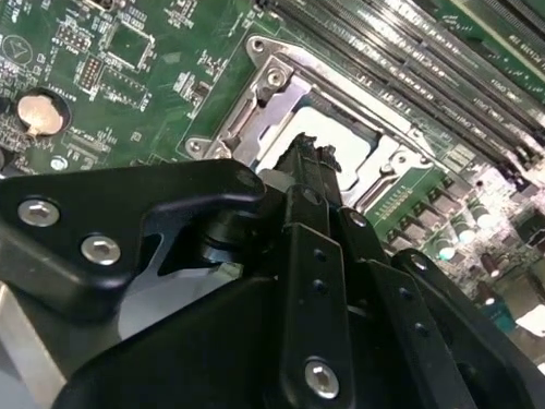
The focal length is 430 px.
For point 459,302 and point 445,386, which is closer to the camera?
point 445,386

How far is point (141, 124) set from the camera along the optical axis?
19.9 centimetres

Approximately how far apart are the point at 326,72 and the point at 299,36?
19 mm

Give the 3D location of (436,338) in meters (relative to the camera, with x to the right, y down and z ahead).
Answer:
(0.031, 0.025, 0.082)

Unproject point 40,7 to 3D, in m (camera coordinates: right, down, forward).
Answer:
(-0.093, -0.080, 0.171)

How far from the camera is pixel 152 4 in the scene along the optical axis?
16.9 centimetres

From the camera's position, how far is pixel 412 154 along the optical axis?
0.198 meters

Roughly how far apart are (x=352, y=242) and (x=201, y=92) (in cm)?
10.9

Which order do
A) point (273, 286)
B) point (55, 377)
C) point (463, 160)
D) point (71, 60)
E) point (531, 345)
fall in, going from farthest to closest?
point (531, 345), point (463, 160), point (71, 60), point (273, 286), point (55, 377)

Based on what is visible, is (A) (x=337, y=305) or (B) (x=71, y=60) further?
(B) (x=71, y=60)

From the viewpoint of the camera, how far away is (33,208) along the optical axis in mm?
71

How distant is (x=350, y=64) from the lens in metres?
0.178

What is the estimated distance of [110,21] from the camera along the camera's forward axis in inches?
6.83

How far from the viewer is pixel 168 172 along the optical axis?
0.319 feet

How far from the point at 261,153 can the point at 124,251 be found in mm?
130

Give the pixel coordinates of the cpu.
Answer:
(314, 130)

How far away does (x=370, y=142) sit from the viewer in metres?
0.194

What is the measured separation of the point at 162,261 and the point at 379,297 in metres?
0.048
